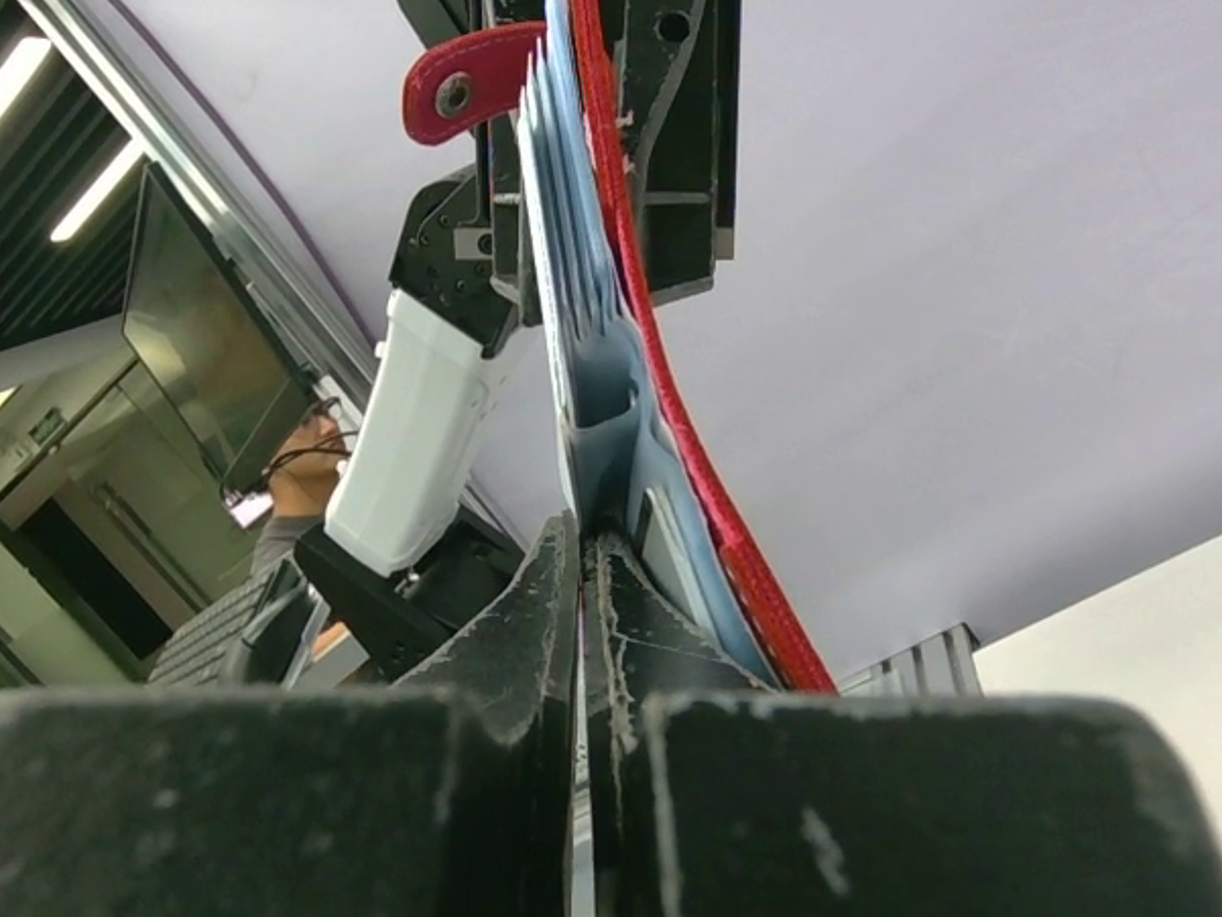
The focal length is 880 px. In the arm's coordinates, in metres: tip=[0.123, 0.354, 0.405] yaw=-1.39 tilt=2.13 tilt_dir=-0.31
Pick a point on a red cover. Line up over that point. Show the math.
Red cover: pixel (690, 460)
Spot straight below the gripper: below the picture
Gap right in the picture ≈ 0.022 m
Gap up in the picture ≈ -0.011 m (as if seen from straight overhead; perspective puts the point's pixel above the landing spot)
Picture right, in the arm's axes = (cos(yaw), sin(yaw)) = (cos(-1.39), sin(-1.39)) = (0.180, -0.984)
Picture up, in the arm's axes = (-sin(yaw), cos(yaw)) = (0.984, 0.180)
Move = gap right * picture right + gap up * picture up = 0.022 * (0.180, -0.984) + (-0.011) * (0.984, 0.180) = (-0.007, -0.024) m
New position = tip + move = (0.123, 0.354) + (-0.007, -0.024) = (0.116, 0.330) m
Length of the move = sqrt((-0.007)^2 + (-0.024)^2) = 0.025 m
Lined up to begin with (within 0.02 m)? 0.025 >= 0.02, so no
